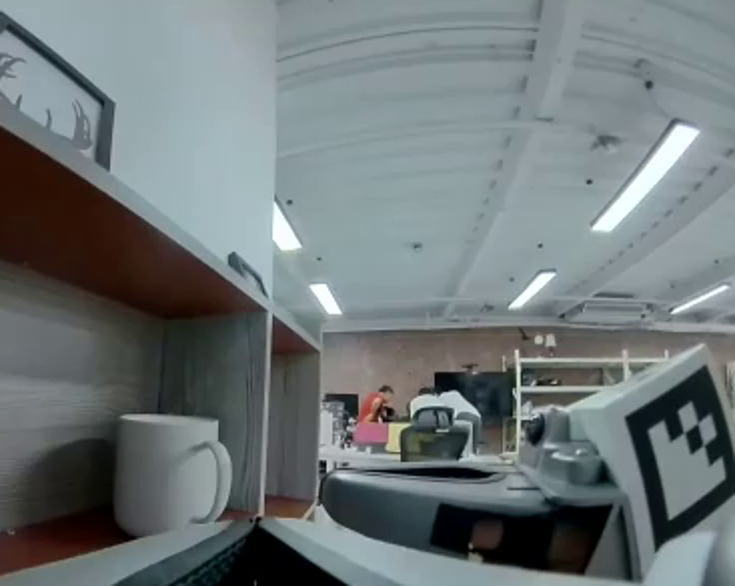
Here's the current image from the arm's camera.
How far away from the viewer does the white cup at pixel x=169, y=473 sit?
14.3 centimeters
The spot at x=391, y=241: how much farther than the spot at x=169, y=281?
322.6 centimeters
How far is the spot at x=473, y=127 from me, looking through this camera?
211.8 centimeters
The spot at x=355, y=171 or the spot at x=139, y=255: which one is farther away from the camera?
The spot at x=355, y=171
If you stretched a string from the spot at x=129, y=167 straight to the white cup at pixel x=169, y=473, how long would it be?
32.0 centimeters
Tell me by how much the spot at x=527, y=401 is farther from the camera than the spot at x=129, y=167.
431.1 centimeters
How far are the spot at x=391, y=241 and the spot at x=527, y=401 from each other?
330.5 centimeters
